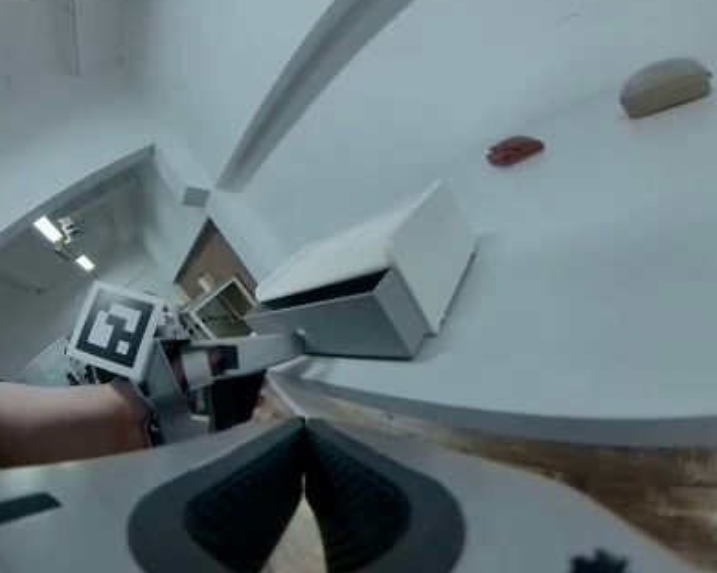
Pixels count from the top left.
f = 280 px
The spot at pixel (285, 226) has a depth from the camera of 1933 millimeters.
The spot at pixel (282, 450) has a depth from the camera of 87 millimeters.
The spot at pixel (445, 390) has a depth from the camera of 163 millimeters.
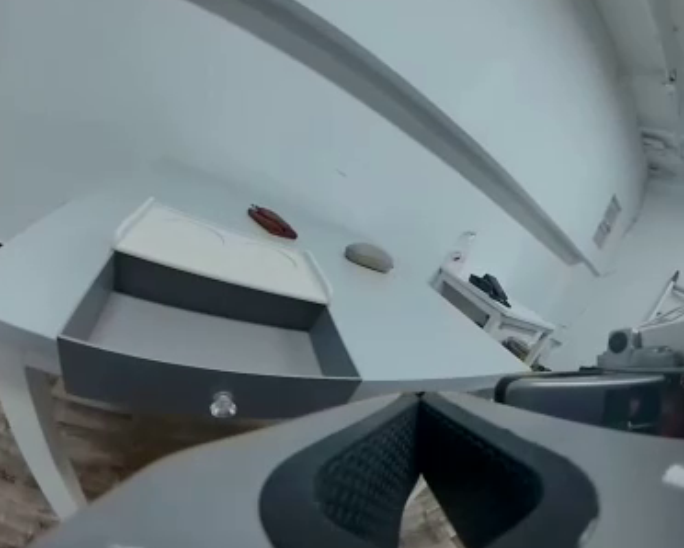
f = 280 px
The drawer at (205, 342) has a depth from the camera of 288 millimeters.
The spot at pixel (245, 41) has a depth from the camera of 918 millimeters.
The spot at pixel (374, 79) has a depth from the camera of 1107 millimeters.
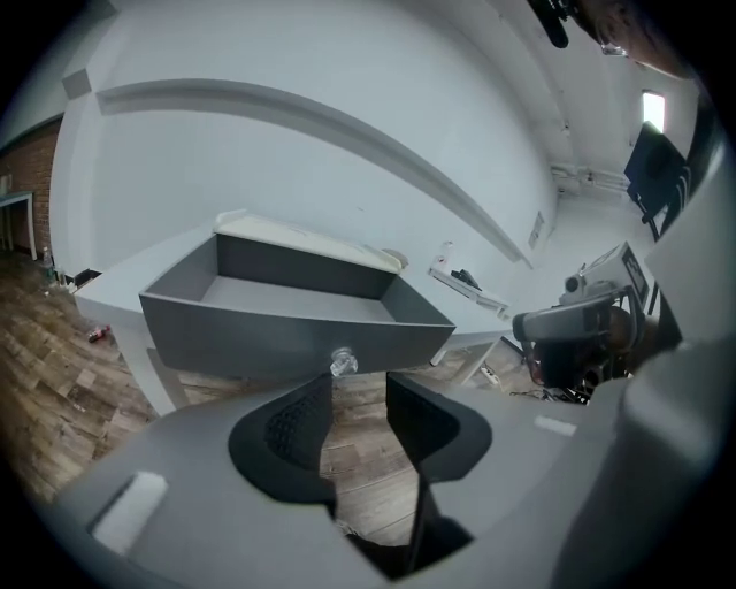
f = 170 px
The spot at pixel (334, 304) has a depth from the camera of 224 millimeters.
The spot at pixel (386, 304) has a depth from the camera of 262 millimeters.
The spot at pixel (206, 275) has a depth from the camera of 137 millimeters.
